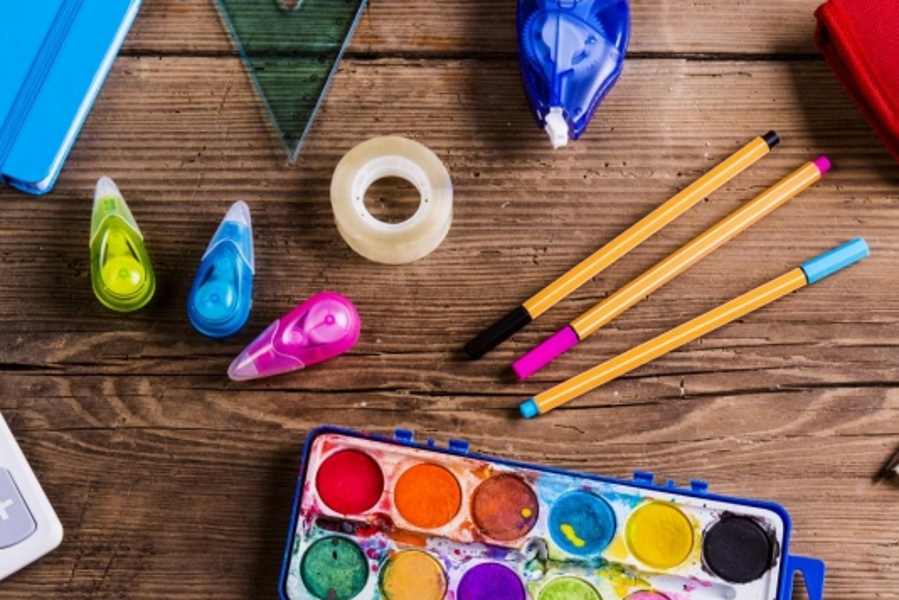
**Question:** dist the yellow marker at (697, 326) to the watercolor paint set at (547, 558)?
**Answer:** 123 millimetres

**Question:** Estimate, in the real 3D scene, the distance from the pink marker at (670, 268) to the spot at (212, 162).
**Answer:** 211 millimetres

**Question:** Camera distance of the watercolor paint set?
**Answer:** 781 millimetres

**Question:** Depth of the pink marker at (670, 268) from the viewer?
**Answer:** 808 millimetres

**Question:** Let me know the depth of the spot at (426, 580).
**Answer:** 779 millimetres

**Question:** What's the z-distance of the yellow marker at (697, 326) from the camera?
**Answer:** 805 millimetres

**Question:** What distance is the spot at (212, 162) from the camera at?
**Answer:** 815 millimetres

